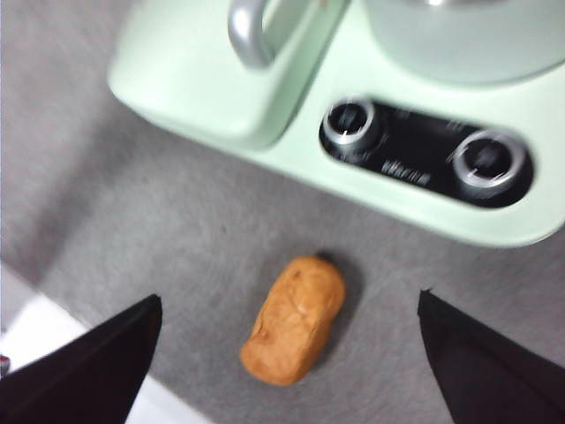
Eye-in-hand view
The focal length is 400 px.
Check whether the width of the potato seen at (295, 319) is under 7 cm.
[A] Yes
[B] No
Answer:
A
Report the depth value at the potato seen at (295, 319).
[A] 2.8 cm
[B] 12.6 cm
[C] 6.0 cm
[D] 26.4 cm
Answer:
D
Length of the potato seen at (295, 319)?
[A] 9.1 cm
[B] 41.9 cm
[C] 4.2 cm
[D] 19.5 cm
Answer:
A
